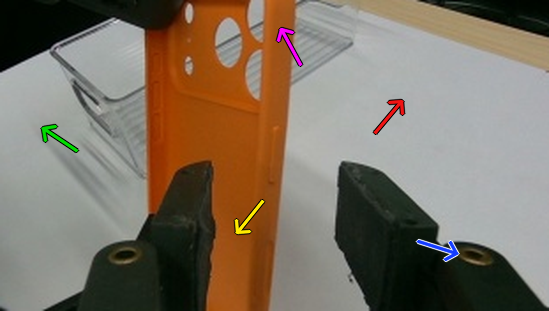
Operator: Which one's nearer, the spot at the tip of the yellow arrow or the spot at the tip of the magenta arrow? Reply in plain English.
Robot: Going with the spot at the tip of the magenta arrow.
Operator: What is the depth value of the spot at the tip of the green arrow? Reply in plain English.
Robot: Close to 31.6 cm.
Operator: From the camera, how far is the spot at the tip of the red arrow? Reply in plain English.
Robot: I'd estimate 32.8 cm.
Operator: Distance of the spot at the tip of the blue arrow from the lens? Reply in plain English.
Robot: Approximately 6.7 cm.
